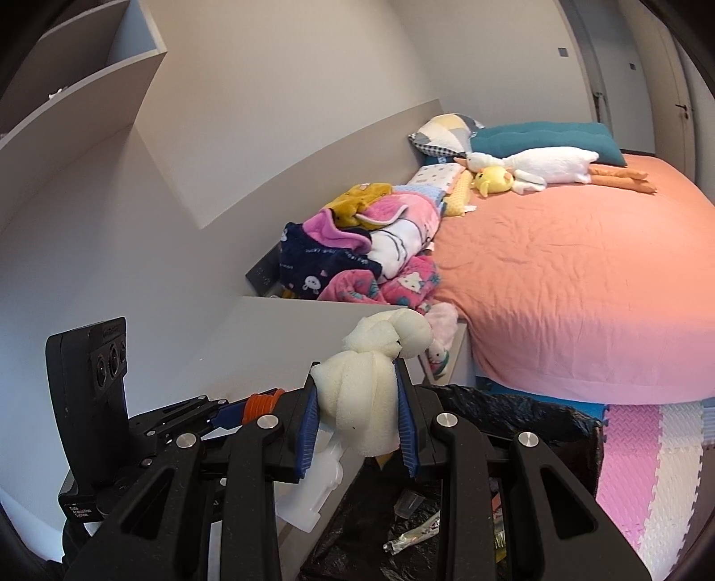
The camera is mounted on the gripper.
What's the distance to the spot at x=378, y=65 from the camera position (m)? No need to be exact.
About 1.23 m
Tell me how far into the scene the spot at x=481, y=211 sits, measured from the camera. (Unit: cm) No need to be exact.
About 109 cm
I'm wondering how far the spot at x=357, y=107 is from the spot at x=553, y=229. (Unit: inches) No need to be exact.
About 40 in
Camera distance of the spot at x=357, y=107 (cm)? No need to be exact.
About 109 cm
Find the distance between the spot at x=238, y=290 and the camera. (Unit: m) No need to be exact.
About 0.71 m
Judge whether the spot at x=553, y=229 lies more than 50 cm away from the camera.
Yes
